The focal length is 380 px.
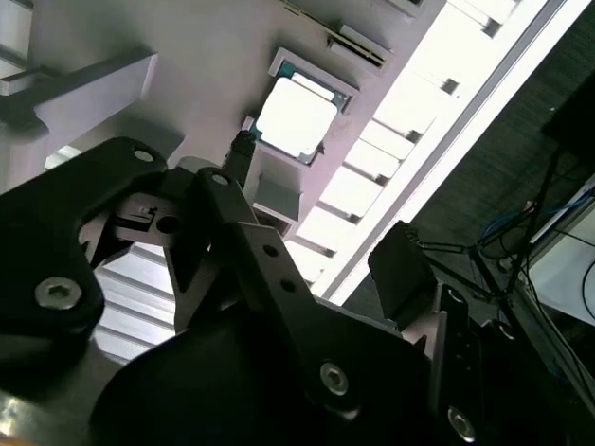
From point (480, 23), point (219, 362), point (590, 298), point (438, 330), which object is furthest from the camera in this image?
point (590, 298)

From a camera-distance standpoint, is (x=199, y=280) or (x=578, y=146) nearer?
(x=199, y=280)

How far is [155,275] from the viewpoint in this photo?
347mm

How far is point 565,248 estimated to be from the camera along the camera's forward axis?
45.48 inches

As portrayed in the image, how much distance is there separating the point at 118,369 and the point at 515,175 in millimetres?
1345

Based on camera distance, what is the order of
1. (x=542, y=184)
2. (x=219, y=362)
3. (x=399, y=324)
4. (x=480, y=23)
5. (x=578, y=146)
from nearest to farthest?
(x=219, y=362) < (x=399, y=324) < (x=480, y=23) < (x=578, y=146) < (x=542, y=184)

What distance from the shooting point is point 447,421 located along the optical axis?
0.066 meters

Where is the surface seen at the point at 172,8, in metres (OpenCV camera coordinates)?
(-0.075, -0.129, 0.222)

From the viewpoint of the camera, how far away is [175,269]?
4.14 inches

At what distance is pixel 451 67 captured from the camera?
0.241 m

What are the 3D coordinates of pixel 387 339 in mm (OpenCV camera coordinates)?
(20, 26, 85)

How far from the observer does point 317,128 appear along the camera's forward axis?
0.243m

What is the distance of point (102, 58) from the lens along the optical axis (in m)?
0.239

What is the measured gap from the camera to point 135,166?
9.6 centimetres

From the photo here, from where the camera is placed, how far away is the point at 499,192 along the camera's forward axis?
4.004 ft

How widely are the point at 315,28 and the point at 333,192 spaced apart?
0.388ft

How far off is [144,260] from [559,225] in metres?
1.205

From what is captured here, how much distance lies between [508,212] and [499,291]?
0.373 m

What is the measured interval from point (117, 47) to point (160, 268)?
0.187m

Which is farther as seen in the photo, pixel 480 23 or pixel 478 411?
pixel 480 23

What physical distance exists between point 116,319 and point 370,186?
0.288 meters

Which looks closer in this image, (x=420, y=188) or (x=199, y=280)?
(x=199, y=280)

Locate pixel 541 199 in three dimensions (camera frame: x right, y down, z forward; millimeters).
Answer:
(704, -68, 1079)
